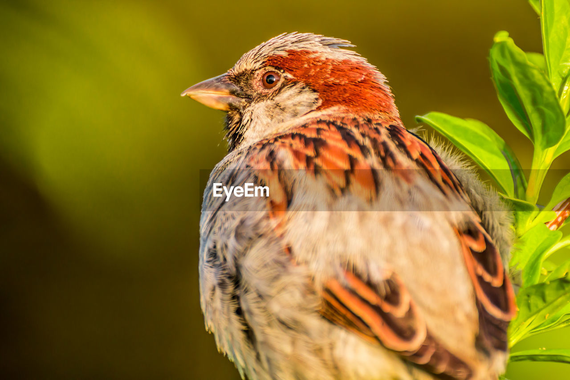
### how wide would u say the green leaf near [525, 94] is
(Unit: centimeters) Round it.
1

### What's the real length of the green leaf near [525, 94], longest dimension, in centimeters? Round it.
2

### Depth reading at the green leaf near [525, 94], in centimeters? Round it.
15

